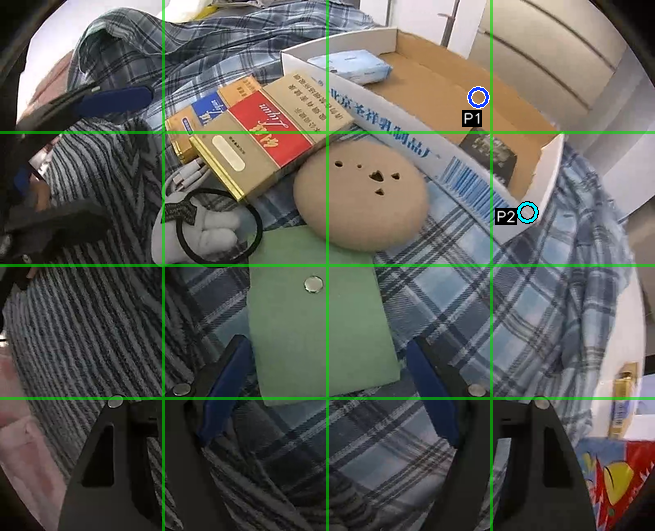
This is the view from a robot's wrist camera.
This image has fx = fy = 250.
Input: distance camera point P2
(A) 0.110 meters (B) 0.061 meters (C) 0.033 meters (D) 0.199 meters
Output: A
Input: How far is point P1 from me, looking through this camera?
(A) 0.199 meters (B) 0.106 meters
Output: A
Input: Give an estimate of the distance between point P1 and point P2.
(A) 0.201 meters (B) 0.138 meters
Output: A
